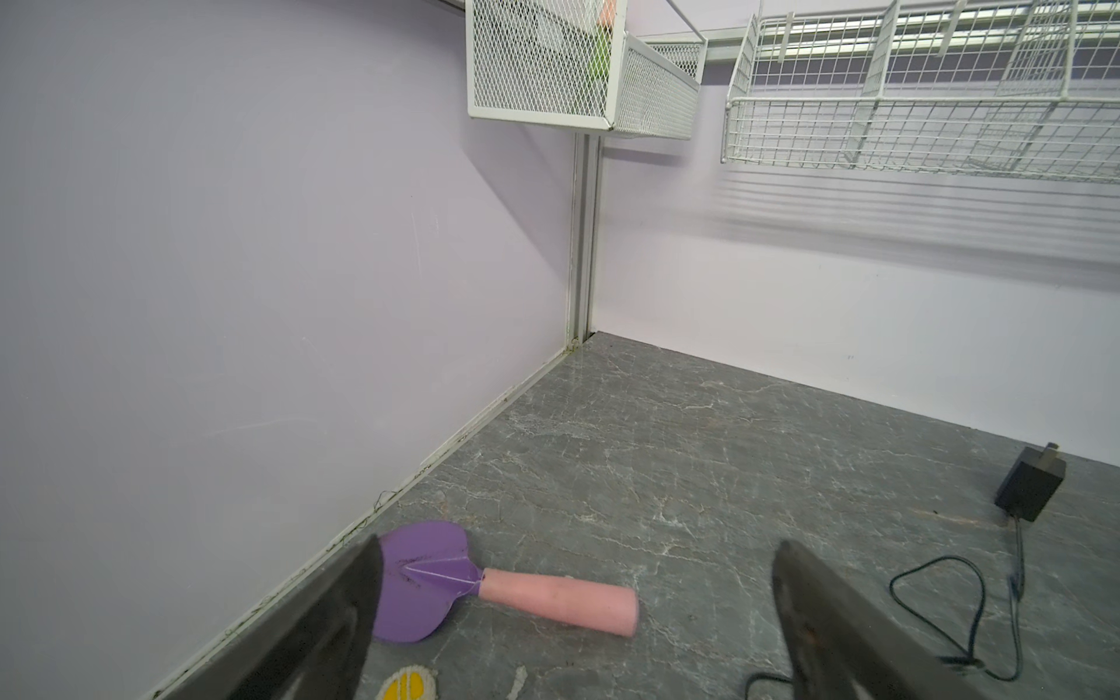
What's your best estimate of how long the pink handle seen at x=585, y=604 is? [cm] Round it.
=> 10 cm
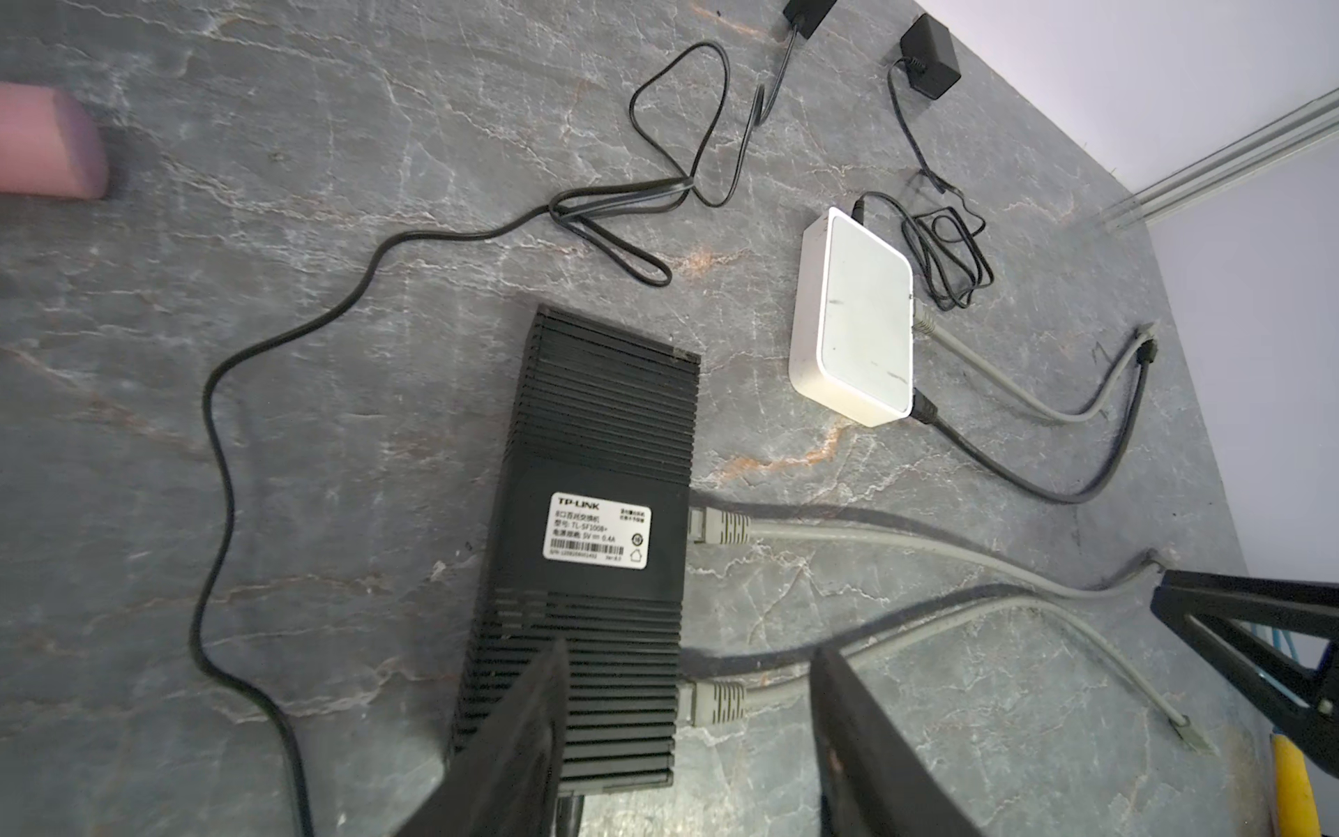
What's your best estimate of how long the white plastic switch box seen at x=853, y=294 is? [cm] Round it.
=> 11 cm
